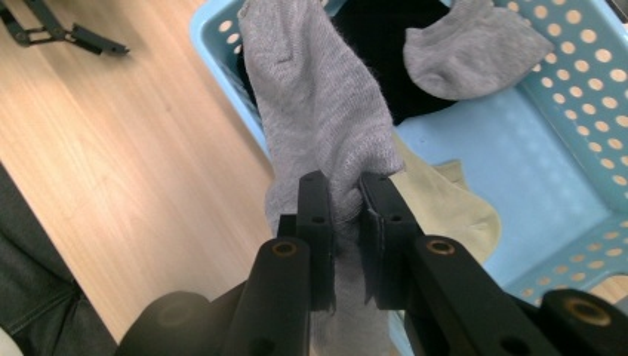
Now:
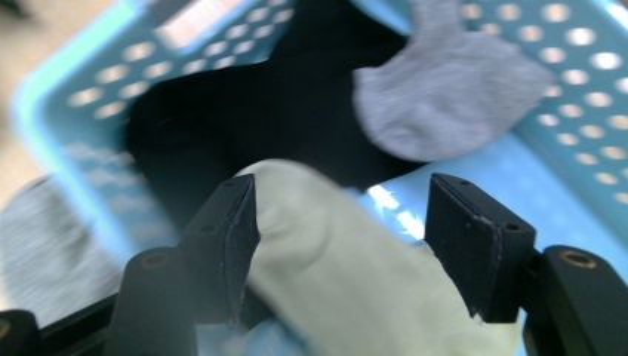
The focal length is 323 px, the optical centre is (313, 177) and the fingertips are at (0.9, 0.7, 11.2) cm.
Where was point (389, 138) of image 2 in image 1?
[424, 80]
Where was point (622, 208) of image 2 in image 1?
[591, 155]
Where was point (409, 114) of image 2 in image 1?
[441, 64]
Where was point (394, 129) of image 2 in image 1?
[429, 74]
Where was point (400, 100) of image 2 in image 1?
[436, 53]
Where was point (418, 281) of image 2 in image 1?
[430, 190]
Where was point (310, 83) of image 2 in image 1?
[371, 36]
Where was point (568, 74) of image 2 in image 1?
[562, 45]
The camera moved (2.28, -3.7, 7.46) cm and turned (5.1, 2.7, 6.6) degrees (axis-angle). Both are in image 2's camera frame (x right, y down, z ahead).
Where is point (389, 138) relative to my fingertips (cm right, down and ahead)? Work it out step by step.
Match in image 1: (424, 80)
Lens distortion: small
Without the rotation = (424, 80) rotated by (-5.1, -2.7, -6.6) degrees = (395, 101)
Shift in y = 101 - 138 = -37 px
Pixels from centre = 101 - 177 = -76 px
Depth = (focal length · move down - pixels from centre · move ahead) / shift = (323 · (-3.7) - (-76) · 7.46) / (-37) = (-1195.1 - (-566.96)) / (-37) = -628.14 / (-37) = 17.0 cm
Right of the camera = (x - centre x) · depth / focal length = (389 - 313) · 17.0 / 323 = 4.0 cm
Down from the camera = (y - centre y) · depth / focal length = (138 - 177) · 17.0 / 323 = -2.1 cm
Offset = (right, down, depth) - fingertips = (4.0, -2.1, 17.0) - (0.9, 0.7, 11.2) = (3.1, -2.8, 5.8) cm
Between the fingers? no
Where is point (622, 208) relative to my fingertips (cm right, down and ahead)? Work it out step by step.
Match in image 1: (591, 155)
Lens distortion: small
Without the rotation = (591, 155) rotated by (-5.1, -2.7, -6.6) degrees = (561, 154)
Shift in x = 561 - 622 = -61 px
Pixels from centre = 561 - 313 = 248 px
Depth = (focal length · move right - pixels from centre · move ahead) / shift = (323 · 2.28 - 248 · 7.46) / (-61) = (736.44 - 1850.08) / (-61) = -1113.64 / (-61) = 18.3 cm
Right of the camera ≈ 17.7 cm
Down from the camera ≈ 1.7 cm
Offset = (right, down, depth) - fingertips = (17.7, 1.7, 18.3) - (0.9, 0.7, 11.2) = (16.8, 1.0, 7.1) cm
Between the fingers? no
